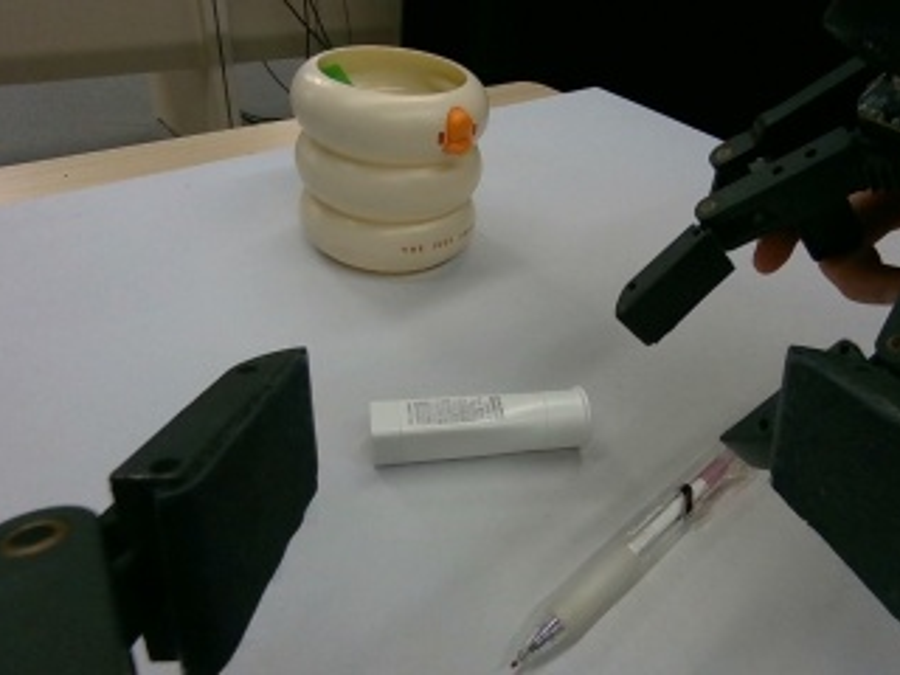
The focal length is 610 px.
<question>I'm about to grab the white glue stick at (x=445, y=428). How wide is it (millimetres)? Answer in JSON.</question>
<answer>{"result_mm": 24}</answer>
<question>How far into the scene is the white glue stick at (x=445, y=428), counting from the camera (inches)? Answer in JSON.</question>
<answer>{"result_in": 9.3}</answer>
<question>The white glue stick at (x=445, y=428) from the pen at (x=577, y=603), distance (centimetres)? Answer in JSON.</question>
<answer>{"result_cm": 7.9}</answer>
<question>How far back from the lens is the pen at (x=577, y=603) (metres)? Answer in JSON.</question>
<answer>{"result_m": 0.209}</answer>
